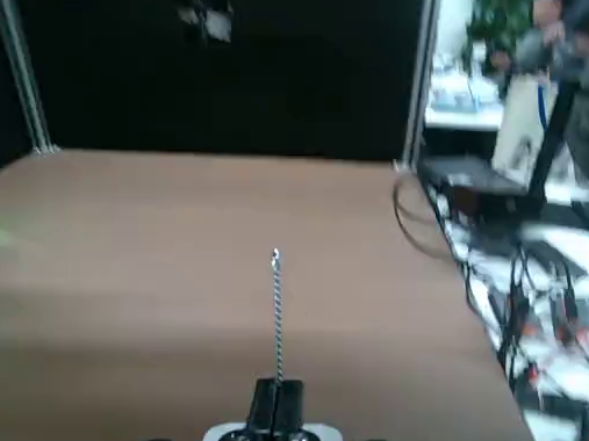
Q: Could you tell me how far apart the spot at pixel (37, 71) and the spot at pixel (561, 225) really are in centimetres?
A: approximately 152.1 cm
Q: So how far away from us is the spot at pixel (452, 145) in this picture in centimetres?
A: approximately 203.8 cm
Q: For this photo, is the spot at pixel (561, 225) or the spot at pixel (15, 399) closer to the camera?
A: the spot at pixel (15, 399)
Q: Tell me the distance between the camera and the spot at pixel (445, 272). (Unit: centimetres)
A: approximately 87.3 cm
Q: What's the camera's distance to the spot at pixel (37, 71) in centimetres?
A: approximately 138.6 cm
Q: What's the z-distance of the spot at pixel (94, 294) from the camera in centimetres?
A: approximately 78.5 cm
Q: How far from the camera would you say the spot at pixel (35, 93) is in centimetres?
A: approximately 140.8 cm
